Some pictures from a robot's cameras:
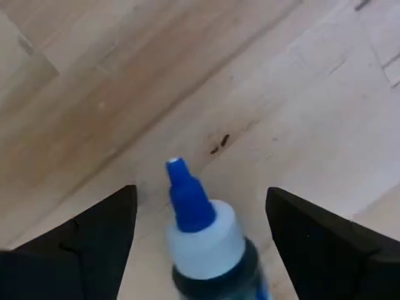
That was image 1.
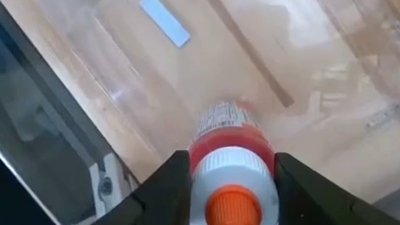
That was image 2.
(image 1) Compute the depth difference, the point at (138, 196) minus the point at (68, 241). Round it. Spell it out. Five centimetres
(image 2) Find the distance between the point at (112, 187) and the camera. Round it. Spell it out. Twenty centimetres
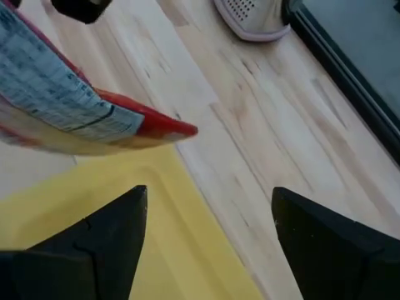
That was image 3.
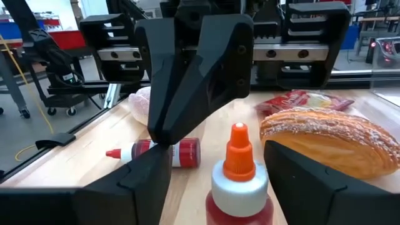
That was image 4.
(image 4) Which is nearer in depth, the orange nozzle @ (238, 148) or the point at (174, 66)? The orange nozzle @ (238, 148)
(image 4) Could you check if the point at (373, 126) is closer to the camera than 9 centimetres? No
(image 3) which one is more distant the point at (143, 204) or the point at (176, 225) The point at (176, 225)
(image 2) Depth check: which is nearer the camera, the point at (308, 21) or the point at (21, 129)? The point at (308, 21)
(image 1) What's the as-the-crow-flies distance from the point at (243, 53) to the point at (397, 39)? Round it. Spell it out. Six centimetres
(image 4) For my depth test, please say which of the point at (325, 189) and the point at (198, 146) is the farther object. The point at (198, 146)
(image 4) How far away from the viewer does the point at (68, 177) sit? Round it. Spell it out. Twenty-five centimetres
